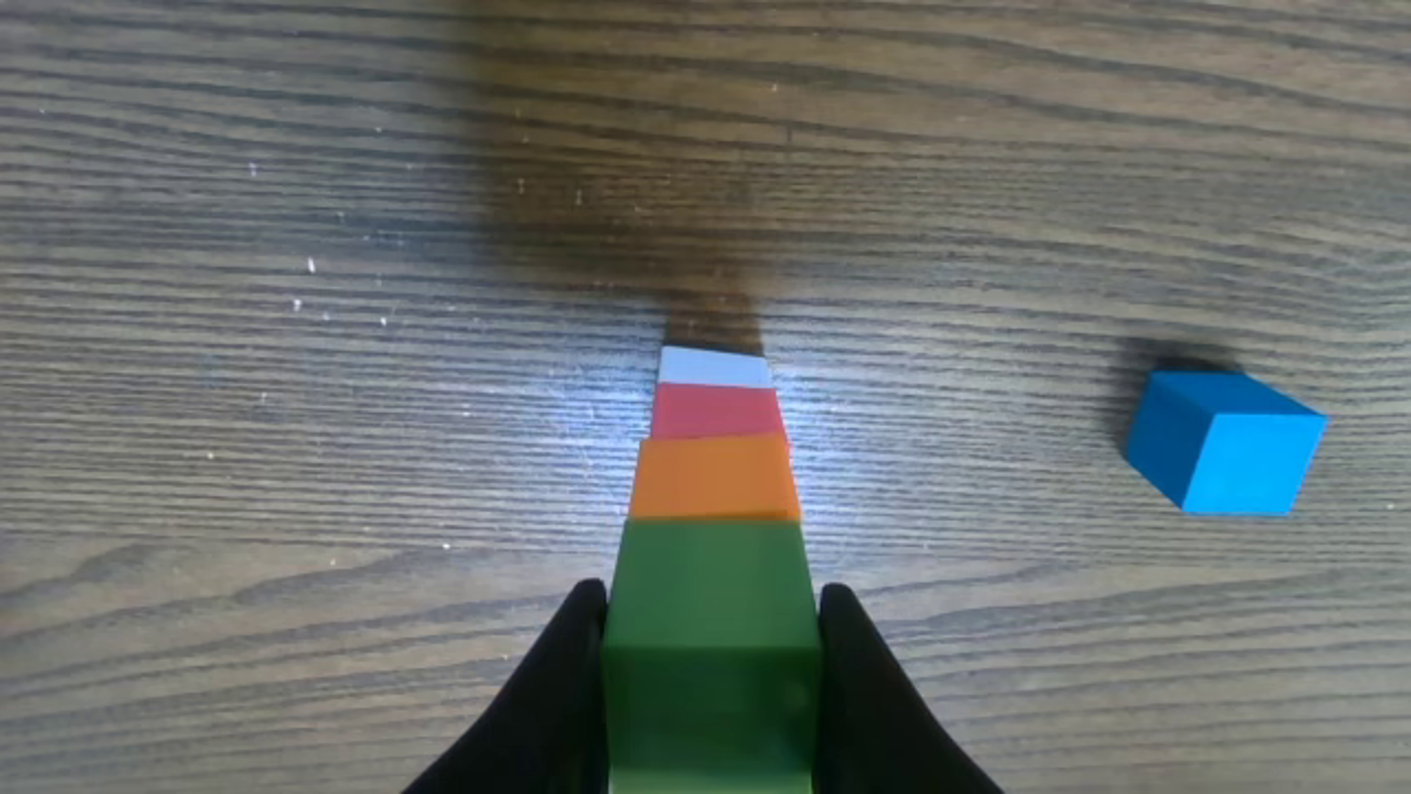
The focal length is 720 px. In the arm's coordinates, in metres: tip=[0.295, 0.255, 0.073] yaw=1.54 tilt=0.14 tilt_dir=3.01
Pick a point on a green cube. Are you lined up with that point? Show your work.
Green cube: pixel (713, 658)
Going straight down, the gripper lands at: (704, 626)
Gap right in the picture ~ 0.001 m
Gap up in the picture ~ 0.007 m, ignoring height (the point only appears below the landing spot because of the viewpoint)
Picture right, in the arm's axes = (cos(yaw), sin(yaw)) = (cos(1.54), sin(1.54)) = (0.031, 1.000)
Picture up, in the arm's axes = (-sin(yaw), cos(yaw)) = (-1.000, 0.031)
Move = gap right * picture right + gap up * picture up = 0.001 * (0.031, 1.000) + 0.007 * (-1.000, 0.031) = (-0.007, 0.001) m
New position = tip + move = (0.295, 0.255) + (-0.007, 0.001) = (0.288, 0.256) m
Distance to move = sqrt((-0.007)**2 + 0.001**2) = 0.007 m
Lined up (within 0.02 m)? 0.007 < 0.02, so yes
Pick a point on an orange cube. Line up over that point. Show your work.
Orange cube: pixel (708, 477)
Going straight down, the gripper lands at: (704, 626)
Gap right in the picture ~ 0.001 m
Gap up in the picture ~ 0.012 m
Picture right, in the arm's axes = (cos(yaw), sin(yaw)) = (cos(1.54), sin(1.54)) = (0.031, 1.000)
Picture up, in the arm's axes = (-sin(yaw), cos(yaw)) = (-1.000, 0.031)
Move = gap right * picture right + gap up * picture up = 0.001 * (0.031, 1.000) + 0.012 * (-1.000, 0.031) = (-0.012, 0.001) m
New position = tip + move = (0.295, 0.255) + (-0.012, 0.001) = (0.283, 0.256) m
Distance to move = sqrt((-0.012)**2 + 0.001**2) = 0.012 m
Lined up before the move (within 0.02 m)? 0.012 < 0.02, so yes
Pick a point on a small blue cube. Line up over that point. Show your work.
Small blue cube: pixel (1222, 442)
Going straight down, the gripper lands at: (704, 626)
Gap right in the picture ~ 0.117 m
Gap up in the picture ~ 0.002 m
Picture right, in the arm's axes = (cos(yaw), sin(yaw)) = (cos(1.54), sin(1.54)) = (0.031, 1.000)
Picture up, in the arm's axes = (-sin(yaw), cos(yaw)) = (-1.000, 0.031)
Move = gap right * picture right + gap up * picture up = 0.117 * (0.031, 1.000) + 0.002 * (-1.000, 0.031) = (0.002, 0.117) m
New position = tip + move = (0.295, 0.255) + (0.002, 0.117) = (0.297, 0.372) m
Distance to move = sqrt(0.002**2 + 0.117**2) = 0.117 m
Lined up before the move (within 0.02 m)? 0.117 >= 0.02, so no
